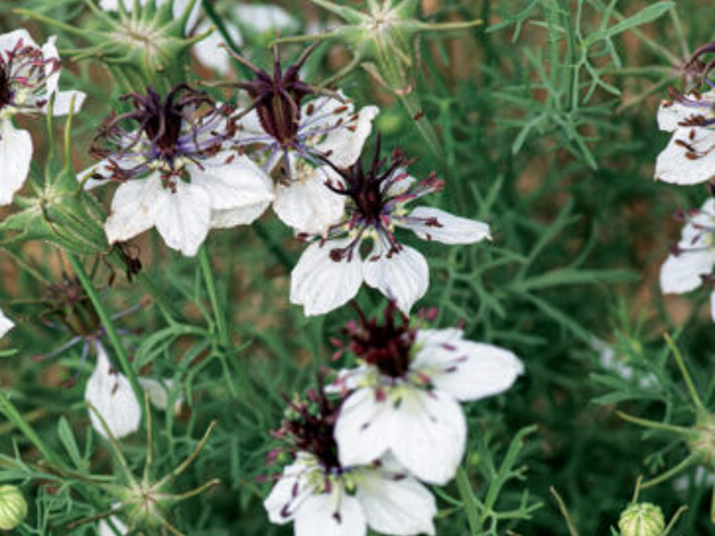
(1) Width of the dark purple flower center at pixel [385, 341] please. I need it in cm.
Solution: Roughly 1.2 centimetres.
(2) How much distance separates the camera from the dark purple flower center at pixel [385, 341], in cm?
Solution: The camera is 32.8 centimetres from the dark purple flower center at pixel [385, 341].
